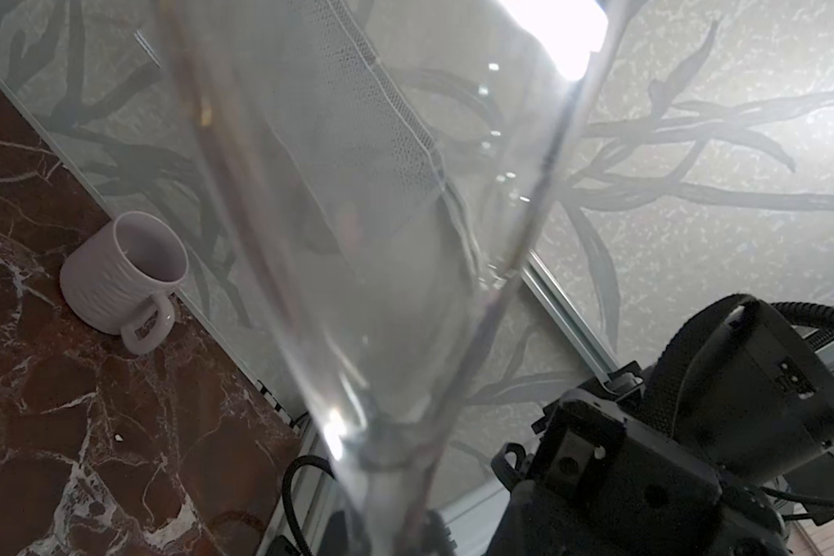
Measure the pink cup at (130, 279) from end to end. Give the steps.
True size: about 11.6 cm
Edge pixels: (89, 238), (173, 321)
Size in the image = sqrt((173 - 89)^2 + (321 - 238)^2) = 118 px
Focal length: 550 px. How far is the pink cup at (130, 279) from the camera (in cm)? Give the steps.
Depth = focal length * true size / size in the image = 550 * 11.6 / 118 = 54.1 cm
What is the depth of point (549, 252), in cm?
70.3
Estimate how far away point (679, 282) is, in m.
0.69
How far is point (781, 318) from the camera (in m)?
0.21
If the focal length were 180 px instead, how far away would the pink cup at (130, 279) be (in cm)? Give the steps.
Depth = focal length * true size / size in the image = 180 * 11.6 / 118 = 17.7 cm
